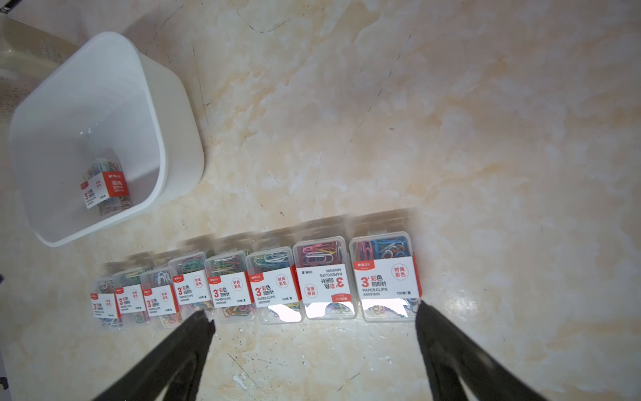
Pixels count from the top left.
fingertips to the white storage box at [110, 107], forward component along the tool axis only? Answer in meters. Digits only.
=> 0.259
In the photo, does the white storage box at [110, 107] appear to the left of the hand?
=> yes
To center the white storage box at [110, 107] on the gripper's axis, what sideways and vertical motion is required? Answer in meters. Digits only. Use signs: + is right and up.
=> [-0.282, 0.051]
